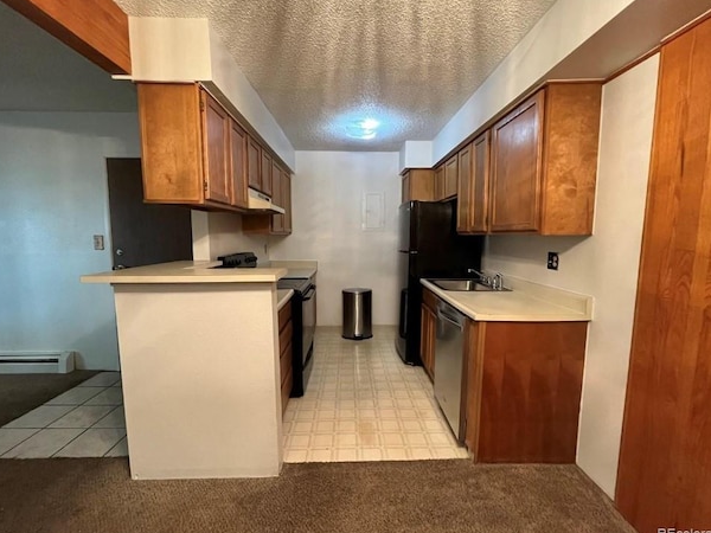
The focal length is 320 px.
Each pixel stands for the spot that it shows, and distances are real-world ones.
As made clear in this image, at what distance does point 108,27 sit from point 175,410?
75.0 inches

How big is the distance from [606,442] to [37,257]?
457cm

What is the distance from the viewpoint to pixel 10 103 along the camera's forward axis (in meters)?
2.66

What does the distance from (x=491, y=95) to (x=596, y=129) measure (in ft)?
2.41

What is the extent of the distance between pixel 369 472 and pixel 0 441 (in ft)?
7.82

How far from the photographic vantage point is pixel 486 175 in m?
2.34

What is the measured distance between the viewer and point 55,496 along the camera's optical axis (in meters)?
1.65

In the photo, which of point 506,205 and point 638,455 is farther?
point 506,205

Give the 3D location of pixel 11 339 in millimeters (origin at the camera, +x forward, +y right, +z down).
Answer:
(3061, -3293, 697)

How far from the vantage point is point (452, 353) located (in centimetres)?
215

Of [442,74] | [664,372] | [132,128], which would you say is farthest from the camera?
[132,128]

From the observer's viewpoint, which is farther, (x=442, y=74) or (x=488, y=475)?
(x=442, y=74)

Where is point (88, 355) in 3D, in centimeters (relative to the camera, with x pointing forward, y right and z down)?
(312, -260, 87)

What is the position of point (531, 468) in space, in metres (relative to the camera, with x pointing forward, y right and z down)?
(1.84, 1.00, 1.15)

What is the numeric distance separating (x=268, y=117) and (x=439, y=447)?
294 cm

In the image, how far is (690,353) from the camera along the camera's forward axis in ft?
4.04

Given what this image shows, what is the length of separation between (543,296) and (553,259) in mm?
257

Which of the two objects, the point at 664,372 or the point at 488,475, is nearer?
the point at 664,372

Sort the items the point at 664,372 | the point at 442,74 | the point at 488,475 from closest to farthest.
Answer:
the point at 664,372 → the point at 488,475 → the point at 442,74

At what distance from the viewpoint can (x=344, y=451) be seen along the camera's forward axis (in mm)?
2003

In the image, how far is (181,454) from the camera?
69.8 inches

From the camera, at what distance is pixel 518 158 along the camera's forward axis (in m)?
1.94

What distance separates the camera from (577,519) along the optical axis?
59.9 inches
